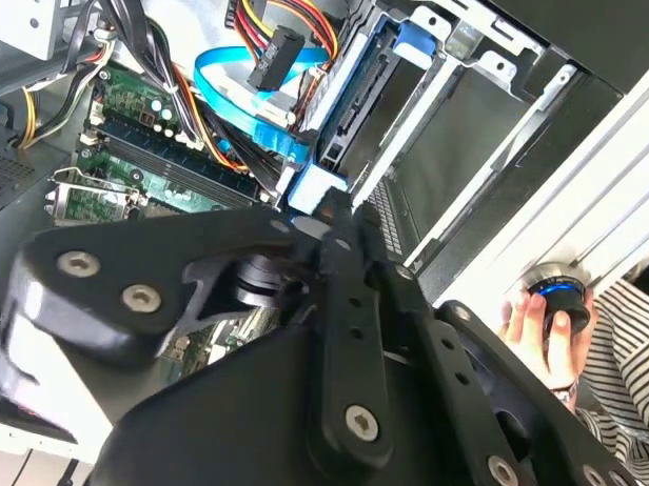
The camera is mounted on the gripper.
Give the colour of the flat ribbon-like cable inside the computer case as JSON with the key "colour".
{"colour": "blue"}
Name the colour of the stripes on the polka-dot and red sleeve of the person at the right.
The sleeve is black-and-white striped, not polka-dot and red.
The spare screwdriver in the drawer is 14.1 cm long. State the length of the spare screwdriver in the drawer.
14.1 cm
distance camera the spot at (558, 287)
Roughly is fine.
The z-distance from the camera to the spot at (558, 287) is 424 mm.
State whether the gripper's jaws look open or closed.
They look closed.
